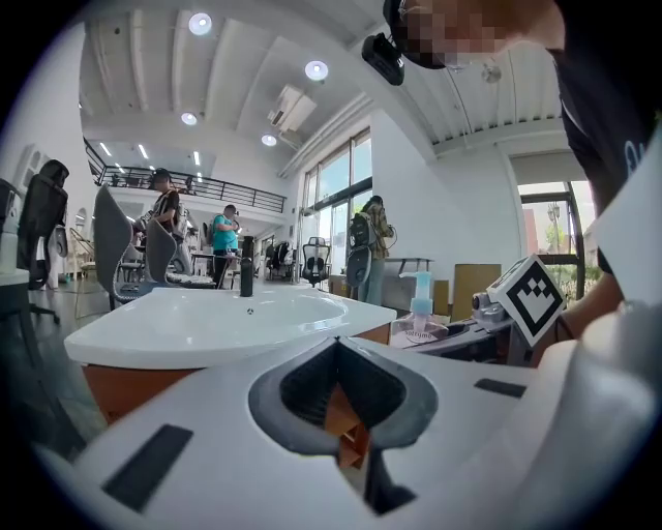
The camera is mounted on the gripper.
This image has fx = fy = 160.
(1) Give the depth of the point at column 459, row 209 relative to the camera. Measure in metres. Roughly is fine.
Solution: Depth: 1.7 m.
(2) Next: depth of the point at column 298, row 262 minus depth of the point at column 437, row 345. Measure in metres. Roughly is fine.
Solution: The point at column 298, row 262 is 4.4 m farther back.
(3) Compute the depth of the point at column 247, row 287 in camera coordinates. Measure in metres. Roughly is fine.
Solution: 0.5 m from the camera.
